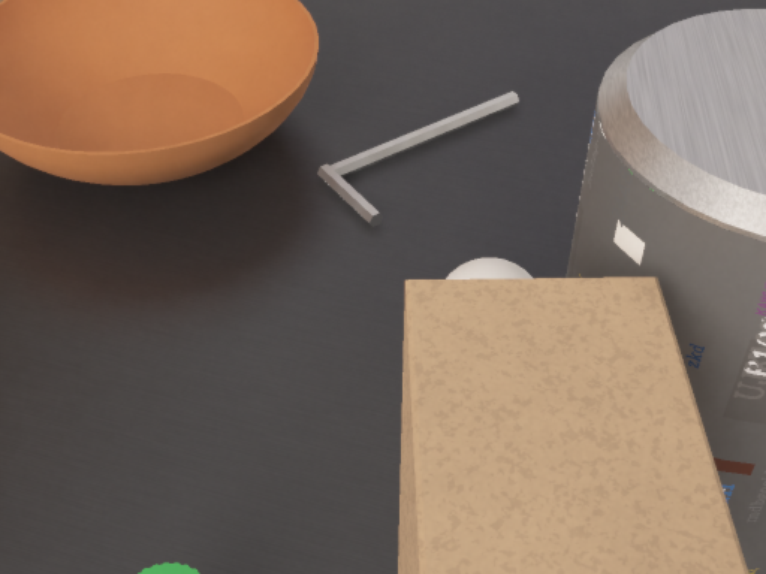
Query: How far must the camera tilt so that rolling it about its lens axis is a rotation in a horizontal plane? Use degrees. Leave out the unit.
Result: 46
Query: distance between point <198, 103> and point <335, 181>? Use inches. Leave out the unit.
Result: 2.8
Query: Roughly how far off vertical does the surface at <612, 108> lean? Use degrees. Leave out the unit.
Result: 45
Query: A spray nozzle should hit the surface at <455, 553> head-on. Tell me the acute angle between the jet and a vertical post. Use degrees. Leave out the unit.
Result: 0
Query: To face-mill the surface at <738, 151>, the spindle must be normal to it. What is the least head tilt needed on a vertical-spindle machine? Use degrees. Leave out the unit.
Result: 0
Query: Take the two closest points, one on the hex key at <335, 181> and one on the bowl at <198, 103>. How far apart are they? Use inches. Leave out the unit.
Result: 0.8
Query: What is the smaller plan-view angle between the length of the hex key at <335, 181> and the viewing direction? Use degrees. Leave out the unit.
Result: 55
